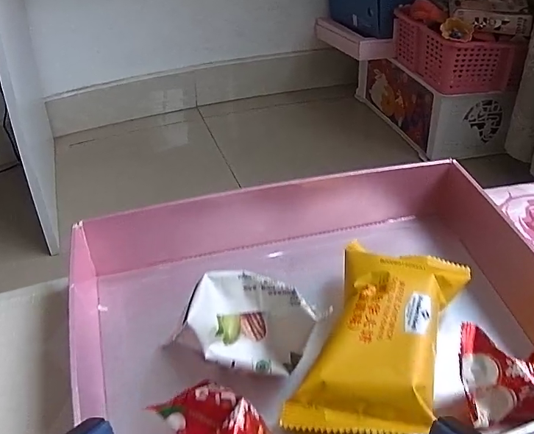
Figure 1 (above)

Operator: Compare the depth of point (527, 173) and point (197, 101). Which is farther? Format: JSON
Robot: {"estimate": "point (197, 101)"}
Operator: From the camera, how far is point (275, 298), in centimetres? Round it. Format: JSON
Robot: {"estimate_cm": 25}
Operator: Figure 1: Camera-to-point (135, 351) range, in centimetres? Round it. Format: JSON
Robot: {"estimate_cm": 29}
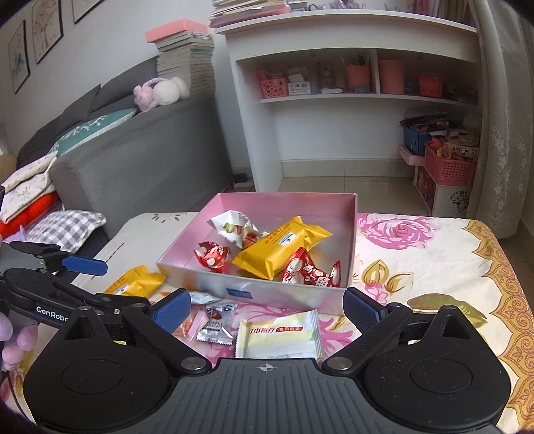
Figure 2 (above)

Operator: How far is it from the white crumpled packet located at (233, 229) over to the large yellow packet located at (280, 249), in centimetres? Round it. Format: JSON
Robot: {"estimate_cm": 9}
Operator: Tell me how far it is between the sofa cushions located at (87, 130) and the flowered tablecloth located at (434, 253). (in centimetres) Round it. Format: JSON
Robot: {"estimate_cm": 99}
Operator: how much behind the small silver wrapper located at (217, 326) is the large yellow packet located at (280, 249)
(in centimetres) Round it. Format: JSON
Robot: {"estimate_cm": 6}
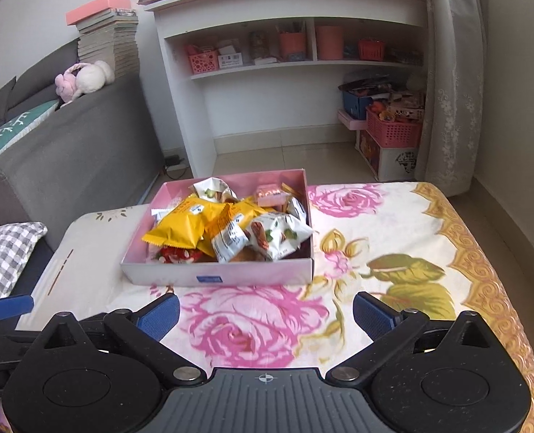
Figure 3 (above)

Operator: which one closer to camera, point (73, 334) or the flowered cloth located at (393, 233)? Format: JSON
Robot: {"estimate": "point (73, 334)"}
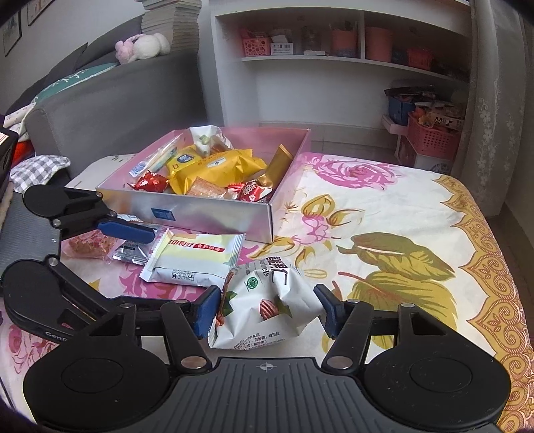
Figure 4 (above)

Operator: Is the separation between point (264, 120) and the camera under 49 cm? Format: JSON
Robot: {"estimate": false}
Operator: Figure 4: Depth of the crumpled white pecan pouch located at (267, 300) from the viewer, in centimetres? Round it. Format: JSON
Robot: {"estimate_cm": 12}
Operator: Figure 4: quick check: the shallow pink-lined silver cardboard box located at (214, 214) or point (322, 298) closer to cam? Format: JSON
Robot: {"estimate": "point (322, 298)"}
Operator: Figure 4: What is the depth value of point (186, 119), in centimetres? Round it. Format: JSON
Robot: {"estimate_cm": 98}
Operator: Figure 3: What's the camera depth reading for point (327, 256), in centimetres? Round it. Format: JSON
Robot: {"estimate_cm": 35}
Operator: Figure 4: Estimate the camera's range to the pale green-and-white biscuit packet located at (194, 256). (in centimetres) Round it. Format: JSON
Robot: {"estimate_cm": 22}
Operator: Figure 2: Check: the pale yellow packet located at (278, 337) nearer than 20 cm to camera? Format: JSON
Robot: {"estimate": false}
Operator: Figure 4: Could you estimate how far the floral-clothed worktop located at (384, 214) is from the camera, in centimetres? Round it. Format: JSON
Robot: {"estimate_cm": 26}
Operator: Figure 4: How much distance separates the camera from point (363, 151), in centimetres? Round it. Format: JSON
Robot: {"estimate_cm": 109}
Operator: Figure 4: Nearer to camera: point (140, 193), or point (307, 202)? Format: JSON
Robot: {"estimate": "point (140, 193)"}
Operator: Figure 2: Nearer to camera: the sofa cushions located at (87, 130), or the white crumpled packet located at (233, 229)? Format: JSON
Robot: {"estimate": "white crumpled packet"}
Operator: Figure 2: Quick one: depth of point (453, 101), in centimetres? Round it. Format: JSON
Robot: {"estimate_cm": 69}
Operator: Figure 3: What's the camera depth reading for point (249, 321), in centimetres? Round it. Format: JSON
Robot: {"estimate_cm": 29}
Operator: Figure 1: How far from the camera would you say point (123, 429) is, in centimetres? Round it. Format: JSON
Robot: {"estimate_cm": 25}
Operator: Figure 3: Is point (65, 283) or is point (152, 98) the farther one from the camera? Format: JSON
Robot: {"estimate": "point (152, 98)"}
